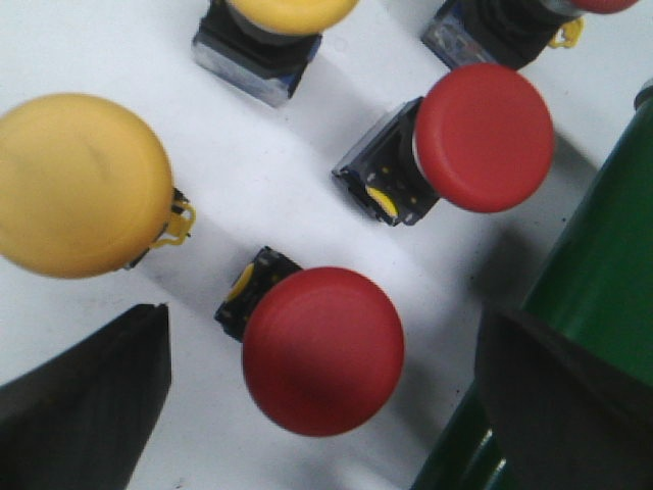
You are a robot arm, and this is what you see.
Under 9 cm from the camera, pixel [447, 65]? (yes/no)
no
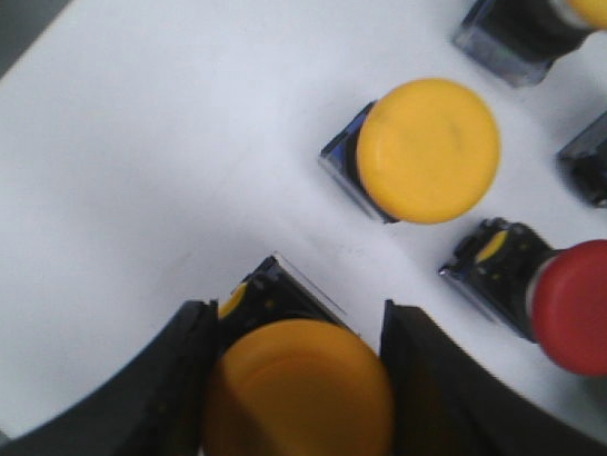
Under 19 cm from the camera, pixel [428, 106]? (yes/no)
yes
